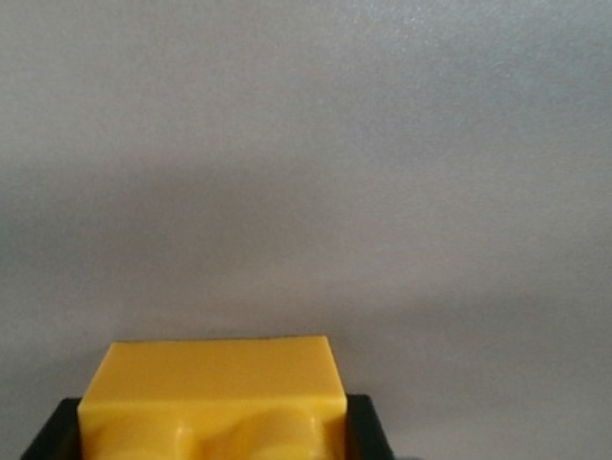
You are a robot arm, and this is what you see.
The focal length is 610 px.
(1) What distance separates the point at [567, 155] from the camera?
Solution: I'd say 17.5 centimetres.
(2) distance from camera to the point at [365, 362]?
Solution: Its depth is about 18.1 centimetres.
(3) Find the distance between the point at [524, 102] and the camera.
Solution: About 17.0 centimetres.
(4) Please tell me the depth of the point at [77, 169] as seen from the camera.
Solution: 15.9 centimetres, roughly.
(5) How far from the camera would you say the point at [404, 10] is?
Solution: 16.1 centimetres from the camera.
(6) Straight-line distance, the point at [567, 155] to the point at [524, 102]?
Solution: About 2.0 centimetres, straight-line.
